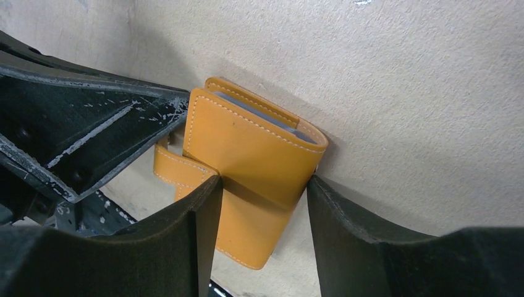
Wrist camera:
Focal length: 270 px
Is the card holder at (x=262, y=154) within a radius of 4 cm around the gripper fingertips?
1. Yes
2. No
1. Yes
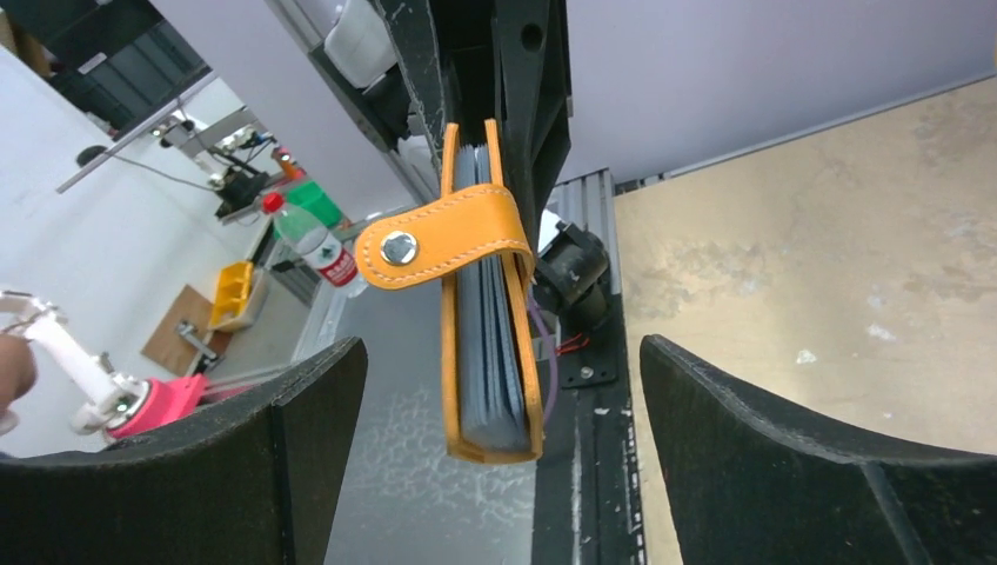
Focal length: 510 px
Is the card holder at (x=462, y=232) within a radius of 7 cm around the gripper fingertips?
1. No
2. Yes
2. Yes
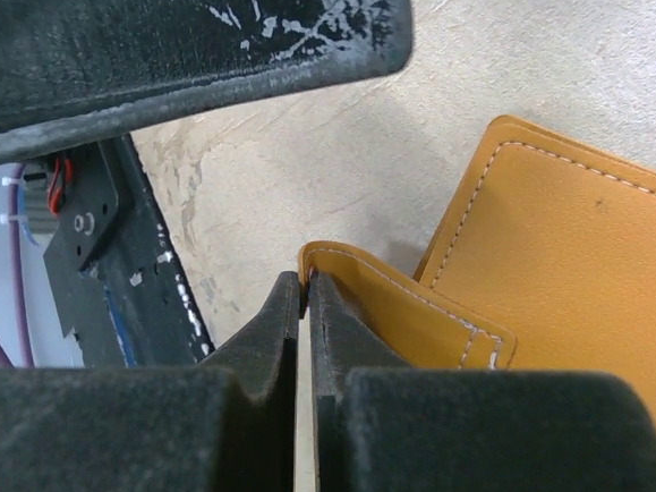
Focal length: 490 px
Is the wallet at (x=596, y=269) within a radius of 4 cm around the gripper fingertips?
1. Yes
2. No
2. No
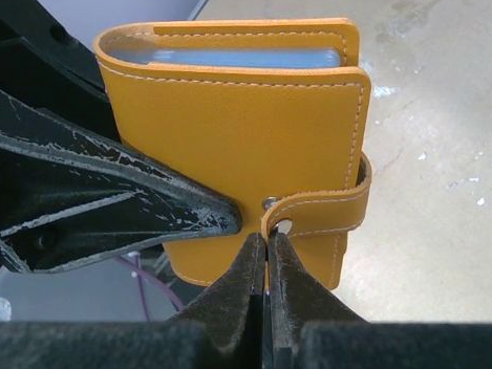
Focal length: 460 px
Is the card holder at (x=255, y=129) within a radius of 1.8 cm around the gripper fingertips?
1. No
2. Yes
1. No
